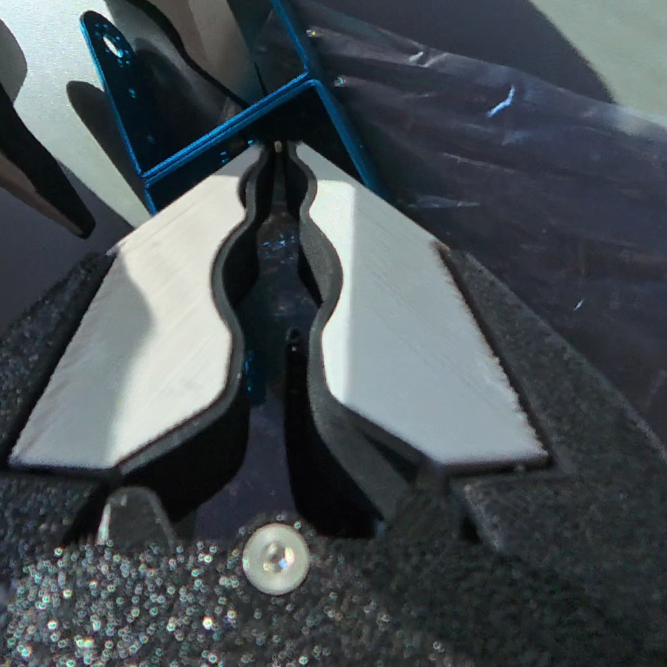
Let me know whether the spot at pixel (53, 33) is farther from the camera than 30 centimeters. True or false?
False.
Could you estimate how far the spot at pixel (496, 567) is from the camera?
Its depth is about 5.9 centimeters.
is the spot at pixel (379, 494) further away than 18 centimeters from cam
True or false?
False.
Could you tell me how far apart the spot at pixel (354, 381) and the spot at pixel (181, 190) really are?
I'd say 9.6 centimeters.
